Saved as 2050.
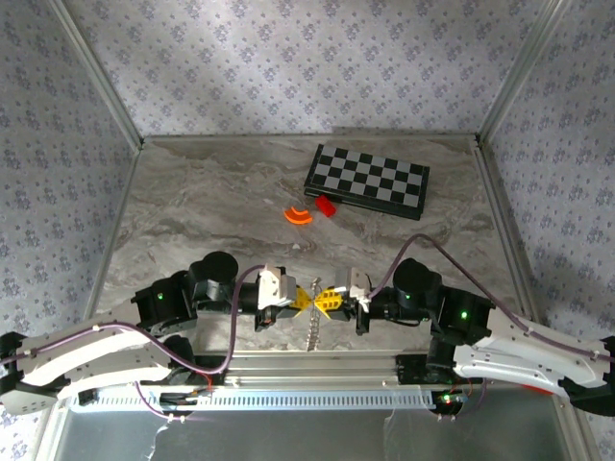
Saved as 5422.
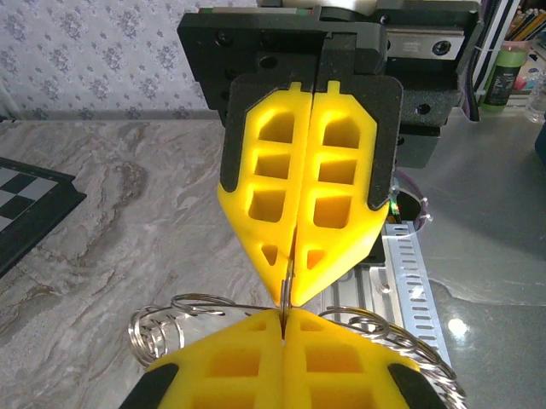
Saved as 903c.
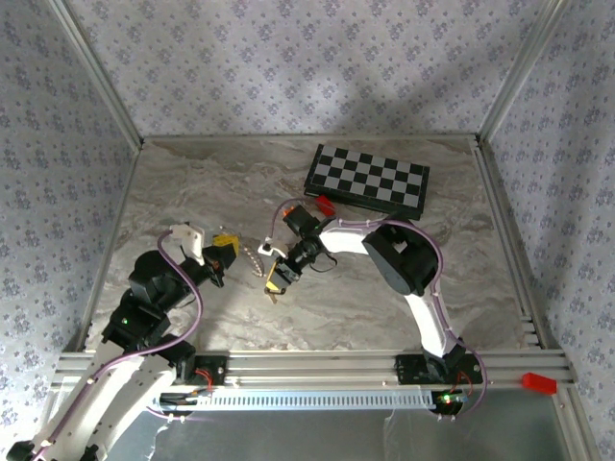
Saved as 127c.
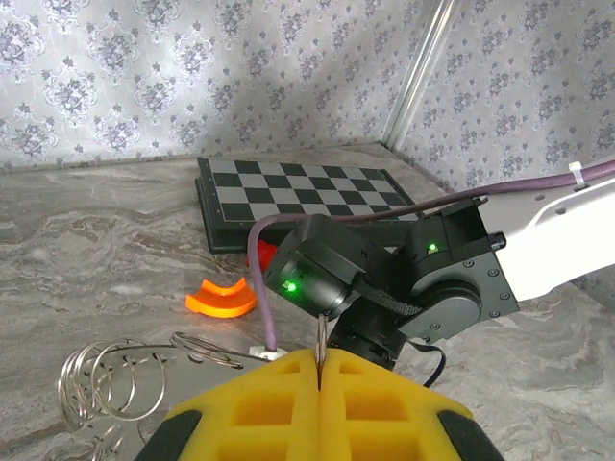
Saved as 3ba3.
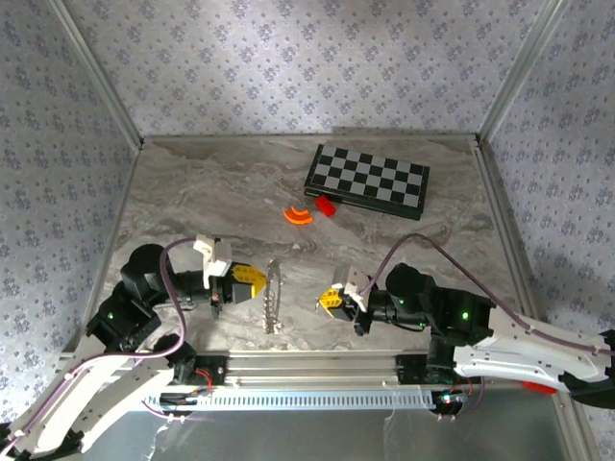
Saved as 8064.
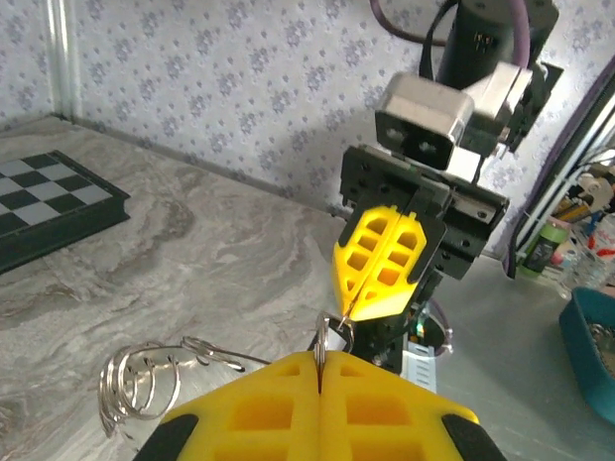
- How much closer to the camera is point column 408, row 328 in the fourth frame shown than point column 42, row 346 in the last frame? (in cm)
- 15.4 cm
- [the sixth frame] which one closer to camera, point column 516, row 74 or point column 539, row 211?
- point column 516, row 74
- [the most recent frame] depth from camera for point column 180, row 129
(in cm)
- approximately 86.6 cm
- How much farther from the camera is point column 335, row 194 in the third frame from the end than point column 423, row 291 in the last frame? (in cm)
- 13.2 cm
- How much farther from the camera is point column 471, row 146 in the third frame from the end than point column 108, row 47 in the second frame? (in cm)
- 18.7 cm
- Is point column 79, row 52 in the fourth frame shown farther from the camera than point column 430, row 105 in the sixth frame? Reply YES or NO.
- YES
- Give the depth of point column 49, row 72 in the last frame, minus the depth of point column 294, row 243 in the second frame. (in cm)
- 72.4 cm
